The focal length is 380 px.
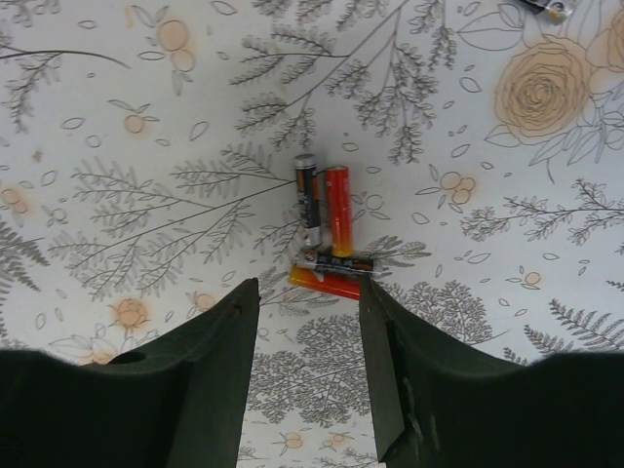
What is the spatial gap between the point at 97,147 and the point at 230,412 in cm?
14.2

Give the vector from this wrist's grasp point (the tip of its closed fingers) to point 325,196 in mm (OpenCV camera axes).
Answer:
(7, -39, 33)

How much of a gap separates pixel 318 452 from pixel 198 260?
6.28 inches

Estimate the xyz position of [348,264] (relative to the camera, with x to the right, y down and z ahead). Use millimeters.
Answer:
(18, 13, 188)

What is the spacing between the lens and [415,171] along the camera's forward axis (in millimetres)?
177

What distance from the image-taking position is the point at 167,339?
87 mm

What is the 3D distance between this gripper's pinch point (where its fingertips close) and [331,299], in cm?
6.1

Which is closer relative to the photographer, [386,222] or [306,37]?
[306,37]

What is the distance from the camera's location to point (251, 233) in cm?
19.3

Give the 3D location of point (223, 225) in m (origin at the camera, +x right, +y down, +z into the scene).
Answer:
(-0.044, -0.006, 0.192)

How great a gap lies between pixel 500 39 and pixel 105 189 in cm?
18.9

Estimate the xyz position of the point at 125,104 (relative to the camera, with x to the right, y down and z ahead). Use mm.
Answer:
(-83, -59, 169)

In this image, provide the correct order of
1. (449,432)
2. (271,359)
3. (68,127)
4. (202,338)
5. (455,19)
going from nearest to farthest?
(449,432)
(202,338)
(455,19)
(68,127)
(271,359)

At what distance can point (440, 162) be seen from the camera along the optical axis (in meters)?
0.175

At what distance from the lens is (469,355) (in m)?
0.076

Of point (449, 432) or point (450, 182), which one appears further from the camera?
point (450, 182)

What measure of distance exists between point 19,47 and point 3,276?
121 mm

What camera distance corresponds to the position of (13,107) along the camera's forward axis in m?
0.171

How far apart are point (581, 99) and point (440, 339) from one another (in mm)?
141

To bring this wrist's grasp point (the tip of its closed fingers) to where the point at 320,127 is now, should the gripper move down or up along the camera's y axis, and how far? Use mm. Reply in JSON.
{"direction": "up", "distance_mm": 69}

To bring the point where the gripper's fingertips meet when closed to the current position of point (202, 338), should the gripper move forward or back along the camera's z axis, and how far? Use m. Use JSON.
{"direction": "back", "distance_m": 0.062}

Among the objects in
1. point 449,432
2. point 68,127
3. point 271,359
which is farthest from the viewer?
point 271,359

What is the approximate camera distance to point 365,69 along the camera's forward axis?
160mm

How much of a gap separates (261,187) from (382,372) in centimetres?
11.1

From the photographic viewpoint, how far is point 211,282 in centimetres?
20.5

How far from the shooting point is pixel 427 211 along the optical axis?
18.5 centimetres

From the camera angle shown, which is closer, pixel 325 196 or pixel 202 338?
pixel 202 338
